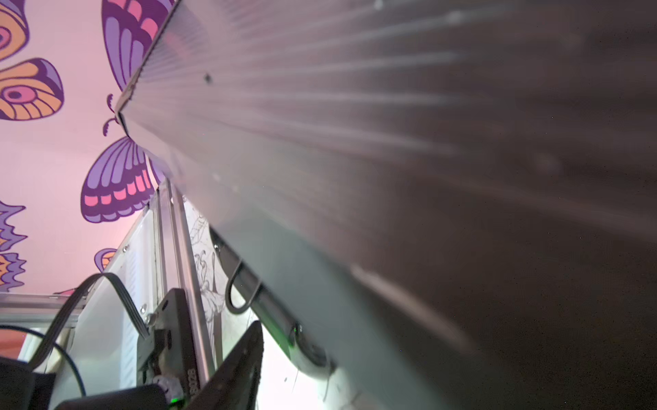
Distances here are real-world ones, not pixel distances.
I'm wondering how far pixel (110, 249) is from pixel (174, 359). The actual distance between pixel (174, 359) and pixel (110, 249) is close to 0.459 m.
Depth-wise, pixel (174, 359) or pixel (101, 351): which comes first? Between pixel (174, 359) and pixel (101, 351), the one more in the foreground is pixel (174, 359).
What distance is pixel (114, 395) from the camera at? Along the camera's viewing axis, pixel (114, 395) is 0.147 m out.
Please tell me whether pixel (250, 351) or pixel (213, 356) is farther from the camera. In this photo, of pixel (250, 351) and pixel (213, 356), the more distant one is pixel (213, 356).
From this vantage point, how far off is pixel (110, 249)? The distance from the camera to pixel (110, 249) is 0.400 m.
